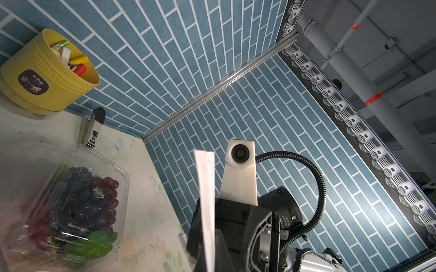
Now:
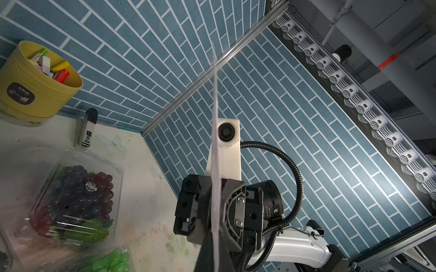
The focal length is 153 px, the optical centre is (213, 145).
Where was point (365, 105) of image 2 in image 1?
[366, 136]
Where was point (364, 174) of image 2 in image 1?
[365, 202]
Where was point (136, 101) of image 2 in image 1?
[144, 106]
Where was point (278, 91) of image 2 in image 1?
[285, 113]
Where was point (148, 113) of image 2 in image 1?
[153, 119]
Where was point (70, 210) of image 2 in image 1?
[76, 219]
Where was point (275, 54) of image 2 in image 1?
[283, 79]
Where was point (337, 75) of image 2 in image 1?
[340, 105]
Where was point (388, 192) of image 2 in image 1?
[387, 222]
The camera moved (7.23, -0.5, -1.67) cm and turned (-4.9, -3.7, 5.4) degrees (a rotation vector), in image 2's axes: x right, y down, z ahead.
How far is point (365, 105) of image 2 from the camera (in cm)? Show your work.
Match in image 1: (366, 136)
Lens distortion: small
With the camera's turn undone = (366, 136) rotated by (4.9, 3.7, -5.4) degrees = (387, 105)
Parallax in x = 387 - 365 = 22 px
Pixels from centre = 387 - 213 = 174 px
Depth = (focal length · move right - pixels from centre · move ahead) / parallax = (153 · 7.23 - 174 · (-1.67)) / 22 = (1106.19 - (-290.58)) / 22 = 1396.77 / 22 = 63.5 cm
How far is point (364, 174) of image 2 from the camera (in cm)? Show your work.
Match in image 1: (365, 202)
Lens distortion: small
With the camera's turn undone = (365, 202) rotated by (4.9, 3.7, -5.4) degrees = (386, 175)
Parallax in x = 386 - 364 = 22 px
Pixels from centre = 386 - 213 = 173 px
Depth = (focal length · move right - pixels from centre · move ahead) / parallax = (153 · 7.23 - 173 · (-1.67)) / 22 = (1106.19 - (-288.91)) / 22 = 1395.1 / 22 = 63.4 cm
